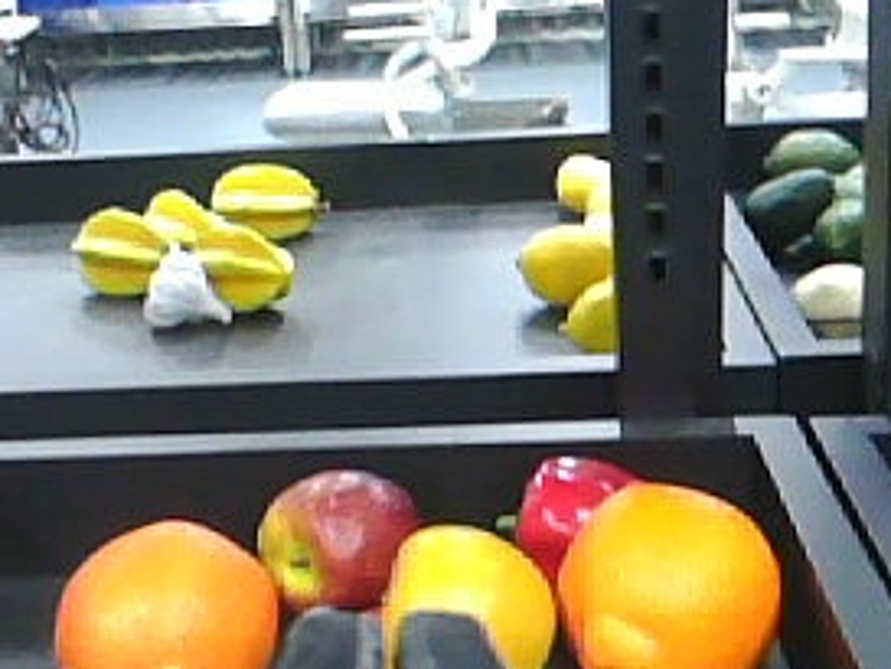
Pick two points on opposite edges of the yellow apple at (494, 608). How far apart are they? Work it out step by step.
Real size ≈ 7.0 cm
Opposite edges: (388, 591), (555, 619)
Apparent size = √((555 − 388)² + (619 − 591)²) = 169 px
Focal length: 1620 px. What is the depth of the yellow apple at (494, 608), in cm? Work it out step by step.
Depth = focal length × real size / apparent size = 1620 × 7.0 / 169 = 67.1 cm
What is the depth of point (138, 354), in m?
1.203
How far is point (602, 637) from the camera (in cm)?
65.6
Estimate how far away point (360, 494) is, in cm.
75.4
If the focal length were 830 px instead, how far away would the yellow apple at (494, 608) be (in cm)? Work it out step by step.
Depth = focal length × real size / apparent size = 830 × 7.0 / 169 = 34.4 cm
